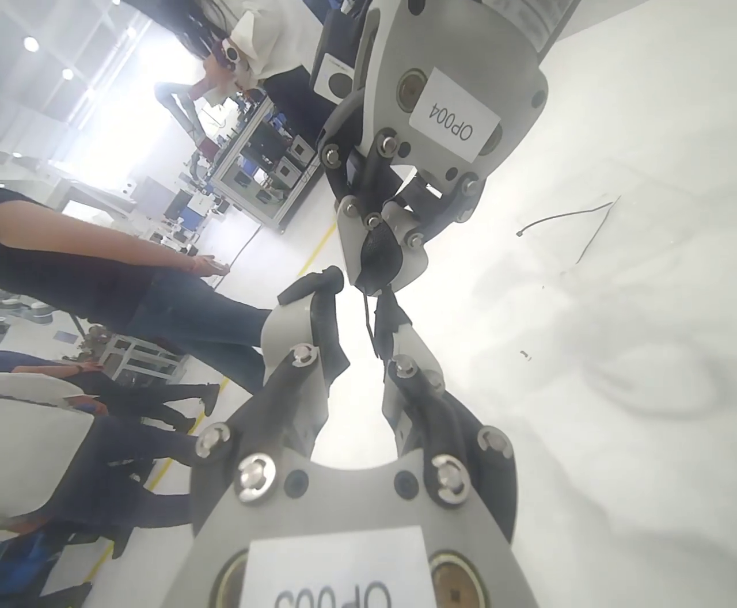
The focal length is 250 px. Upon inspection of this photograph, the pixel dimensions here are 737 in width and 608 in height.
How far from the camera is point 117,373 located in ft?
9.538

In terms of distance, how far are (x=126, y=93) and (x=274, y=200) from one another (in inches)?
166.76

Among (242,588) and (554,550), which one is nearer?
(242,588)

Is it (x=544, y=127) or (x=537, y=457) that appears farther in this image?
(x=544, y=127)

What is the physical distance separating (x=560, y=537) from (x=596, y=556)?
20 mm

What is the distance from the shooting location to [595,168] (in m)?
0.302

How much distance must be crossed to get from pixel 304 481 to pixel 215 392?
8.960 feet

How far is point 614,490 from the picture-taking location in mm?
185

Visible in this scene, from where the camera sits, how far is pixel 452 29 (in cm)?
8.3

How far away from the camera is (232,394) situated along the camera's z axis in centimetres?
218.5

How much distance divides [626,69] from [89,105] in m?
7.355

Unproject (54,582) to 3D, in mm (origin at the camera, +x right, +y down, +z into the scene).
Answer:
(-3201, 2996, 2740)

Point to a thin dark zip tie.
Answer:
(368, 325)

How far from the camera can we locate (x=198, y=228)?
18.930 ft

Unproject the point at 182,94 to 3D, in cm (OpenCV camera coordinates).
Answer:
(-173.3, -209.1, 259.5)

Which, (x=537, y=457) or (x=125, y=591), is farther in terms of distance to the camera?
(x=125, y=591)

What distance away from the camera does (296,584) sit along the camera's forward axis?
46mm

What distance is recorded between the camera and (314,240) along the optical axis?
2441 mm
